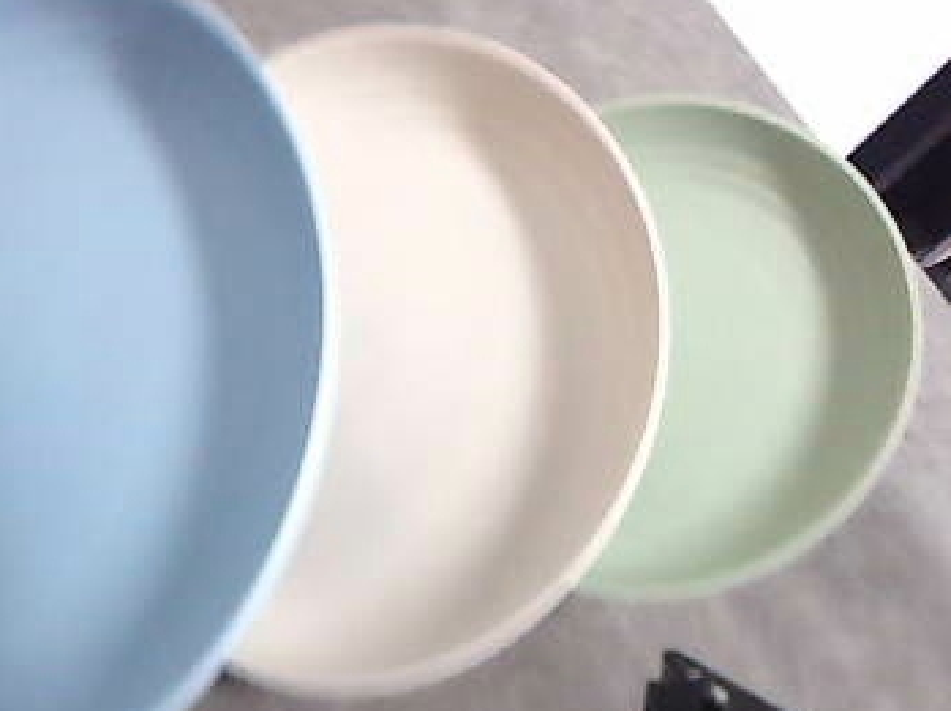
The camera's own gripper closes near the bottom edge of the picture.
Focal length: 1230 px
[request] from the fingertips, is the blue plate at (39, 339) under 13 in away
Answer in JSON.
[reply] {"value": true}
